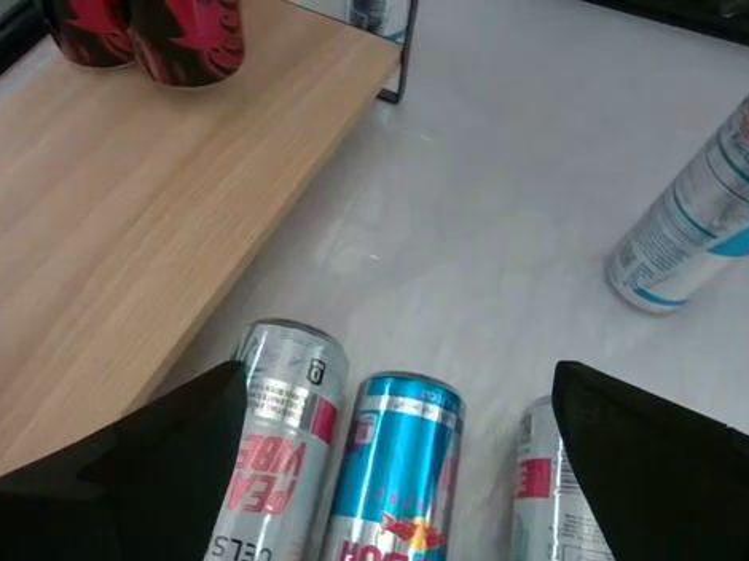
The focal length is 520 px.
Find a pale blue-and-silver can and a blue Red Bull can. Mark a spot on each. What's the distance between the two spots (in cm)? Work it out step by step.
Pale blue-and-silver can: at (727, 192), depth ≈ 23.2 cm
Blue Red Bull can: at (396, 480), depth ≈ 21.0 cm
Gap across the image ≈ 19.6 cm
Depth gap = 23.2 - 21.0 = 2.2 cm
Distance = √(gap across the image² + depth gap²) = √(19.6² + 2.2²) = 19.7 cm
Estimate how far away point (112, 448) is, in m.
0.067
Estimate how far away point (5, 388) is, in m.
0.221
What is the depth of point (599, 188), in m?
0.359
